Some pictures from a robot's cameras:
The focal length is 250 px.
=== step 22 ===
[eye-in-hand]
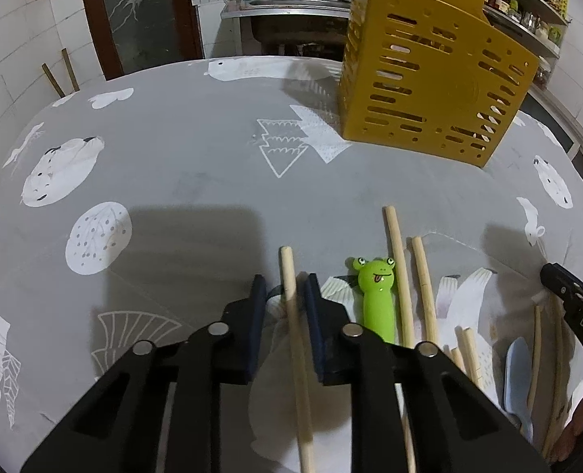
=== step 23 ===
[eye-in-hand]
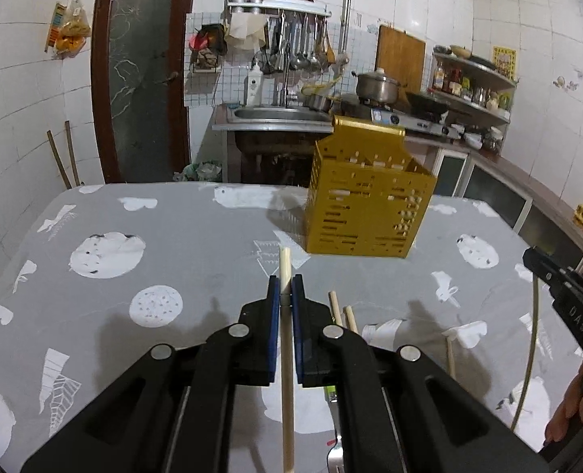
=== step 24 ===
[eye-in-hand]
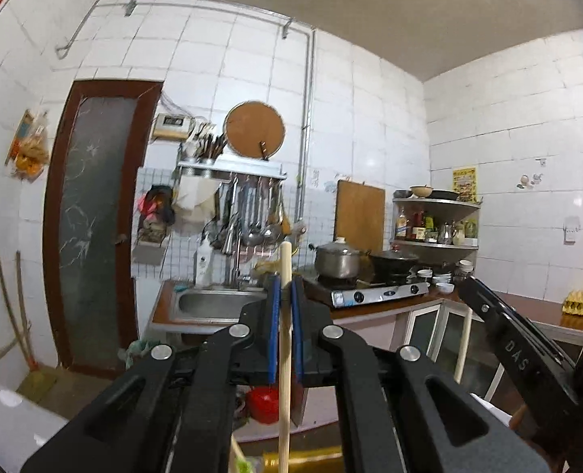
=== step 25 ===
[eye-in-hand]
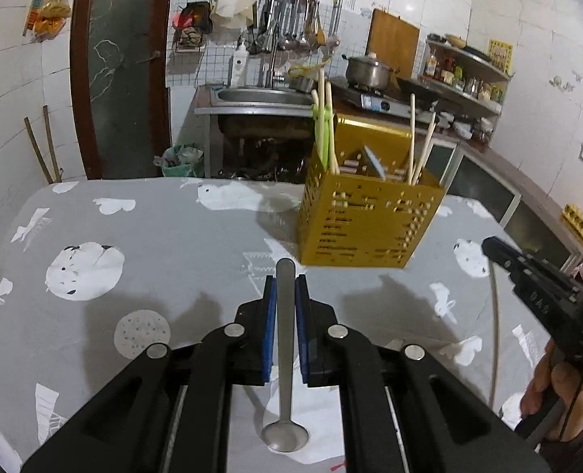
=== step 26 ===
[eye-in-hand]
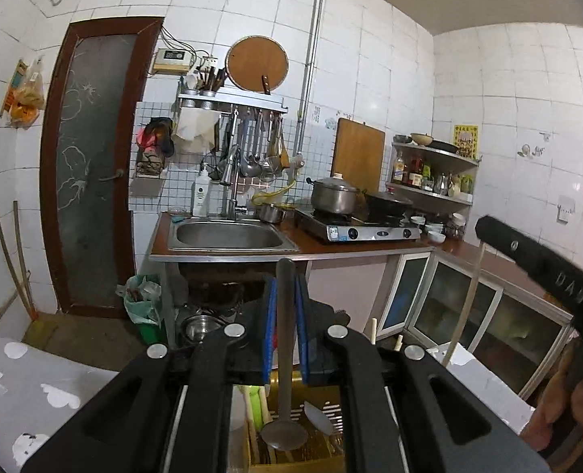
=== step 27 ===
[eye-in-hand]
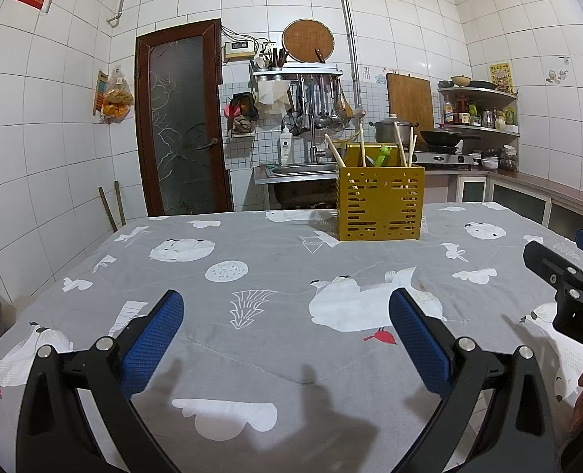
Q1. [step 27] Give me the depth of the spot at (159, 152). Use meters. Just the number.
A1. 1.493

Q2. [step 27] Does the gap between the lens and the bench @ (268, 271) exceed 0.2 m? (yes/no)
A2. yes

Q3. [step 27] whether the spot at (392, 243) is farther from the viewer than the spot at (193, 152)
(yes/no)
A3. no

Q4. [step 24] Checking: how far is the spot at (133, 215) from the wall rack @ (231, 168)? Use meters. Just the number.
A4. 0.593

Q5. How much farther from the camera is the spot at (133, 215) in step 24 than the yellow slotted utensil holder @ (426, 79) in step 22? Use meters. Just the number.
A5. 1.006

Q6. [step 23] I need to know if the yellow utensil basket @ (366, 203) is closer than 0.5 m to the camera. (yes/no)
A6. yes

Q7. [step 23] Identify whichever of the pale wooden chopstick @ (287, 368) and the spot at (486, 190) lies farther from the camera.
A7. spot at (486, 190)

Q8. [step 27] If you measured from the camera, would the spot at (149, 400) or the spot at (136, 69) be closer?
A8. spot at (149, 400)

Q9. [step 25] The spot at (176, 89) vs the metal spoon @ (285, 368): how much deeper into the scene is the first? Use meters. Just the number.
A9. 0.998

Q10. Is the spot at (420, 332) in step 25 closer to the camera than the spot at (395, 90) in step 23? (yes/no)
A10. yes

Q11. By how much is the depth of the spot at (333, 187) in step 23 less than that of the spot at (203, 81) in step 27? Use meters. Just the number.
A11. 1.087

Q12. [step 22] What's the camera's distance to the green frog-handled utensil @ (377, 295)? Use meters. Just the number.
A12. 0.114

